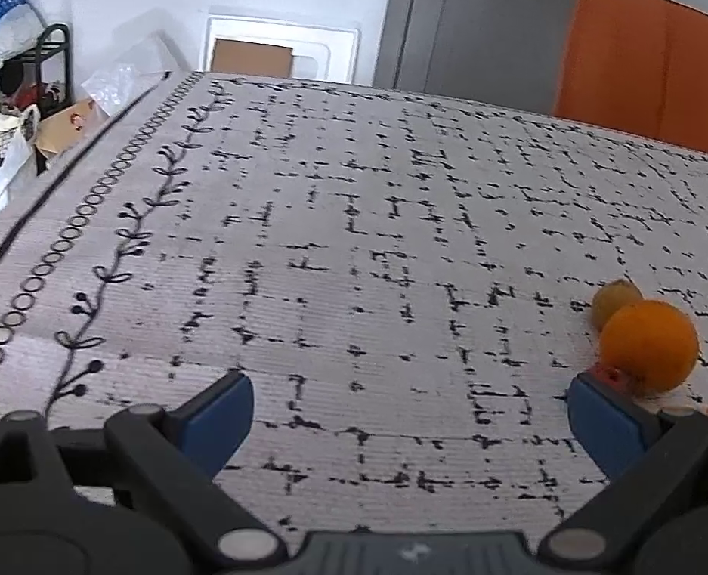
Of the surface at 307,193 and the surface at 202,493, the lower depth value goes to the surface at 202,493.
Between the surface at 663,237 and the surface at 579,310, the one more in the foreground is the surface at 579,310.
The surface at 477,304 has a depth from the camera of 25.1 cm.
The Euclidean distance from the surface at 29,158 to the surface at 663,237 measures 156.2 cm.
